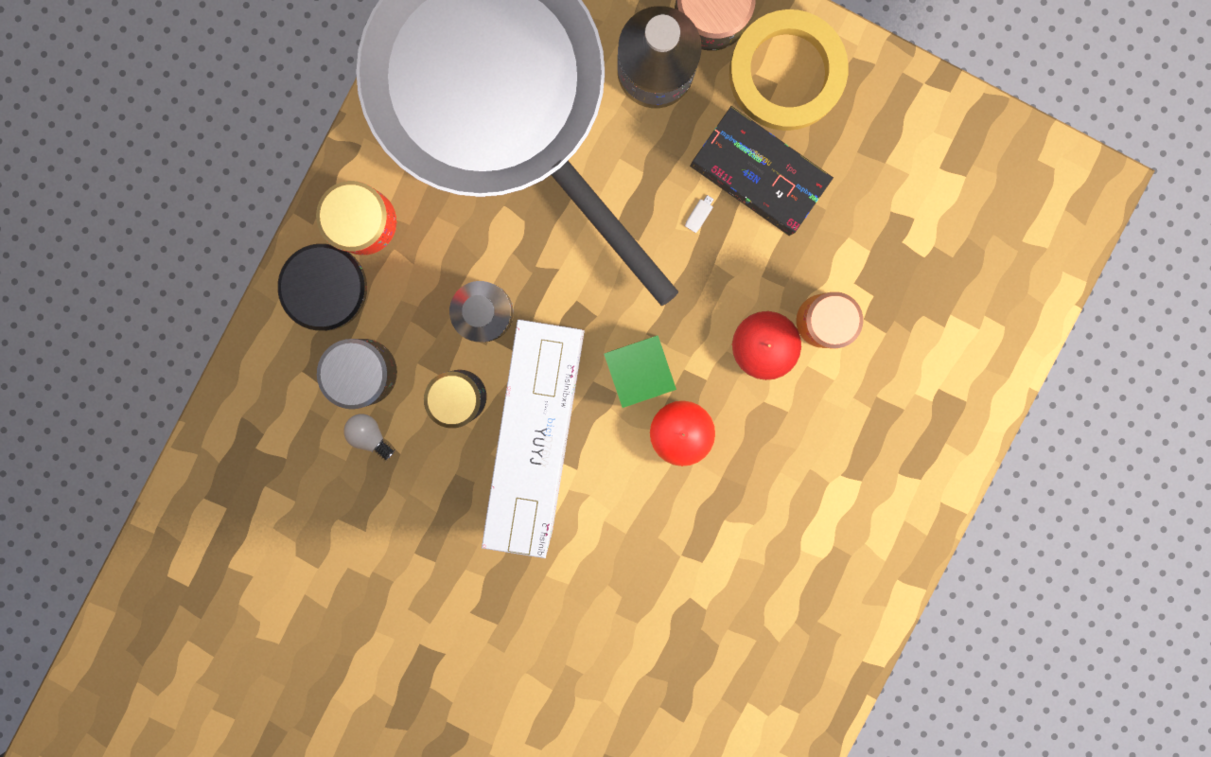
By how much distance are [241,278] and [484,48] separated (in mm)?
872

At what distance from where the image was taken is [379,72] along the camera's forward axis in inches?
95.05

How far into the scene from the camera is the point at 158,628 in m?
2.440

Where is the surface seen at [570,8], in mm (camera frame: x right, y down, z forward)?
(-34, -359, 2401)

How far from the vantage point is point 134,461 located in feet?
10.511

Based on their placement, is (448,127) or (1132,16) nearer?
(448,127)

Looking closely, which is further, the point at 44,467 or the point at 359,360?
the point at 44,467

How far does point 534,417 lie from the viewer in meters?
2.135

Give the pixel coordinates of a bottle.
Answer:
(481, 311)

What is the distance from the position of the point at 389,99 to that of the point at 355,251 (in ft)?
0.617

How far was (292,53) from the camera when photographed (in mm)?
3195

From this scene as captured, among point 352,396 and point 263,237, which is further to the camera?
point 263,237

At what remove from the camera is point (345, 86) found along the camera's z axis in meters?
3.195

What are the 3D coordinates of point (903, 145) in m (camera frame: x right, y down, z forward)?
(0.294, -0.230, 2.432)

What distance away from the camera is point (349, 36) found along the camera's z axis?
319.4cm

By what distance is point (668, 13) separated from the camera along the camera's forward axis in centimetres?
222.3

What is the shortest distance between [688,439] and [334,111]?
100.9 cm

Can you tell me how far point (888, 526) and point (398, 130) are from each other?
620 mm
